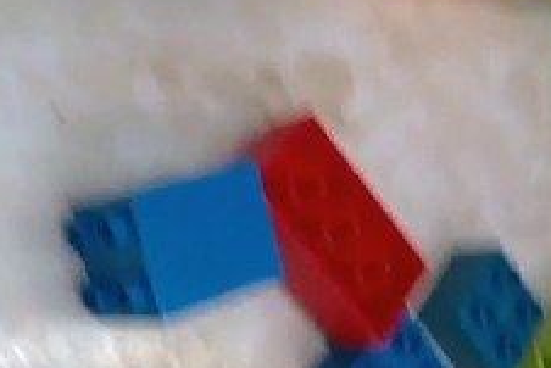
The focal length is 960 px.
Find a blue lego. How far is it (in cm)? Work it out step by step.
Position in the image: (181, 244)
Edge pixels: (86, 270), (271, 220)
Size in pixels = √((271 - 86)² + (270 - 220)²) = 192 px
Physical size ≈ 4.8 cm
Distance from the camera = focal length · physical size / size in pixels = 960 · 4.8 / 192 = 24.0 cm
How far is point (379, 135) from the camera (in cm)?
31.7
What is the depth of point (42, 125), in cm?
24.6
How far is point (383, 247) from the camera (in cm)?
28.1
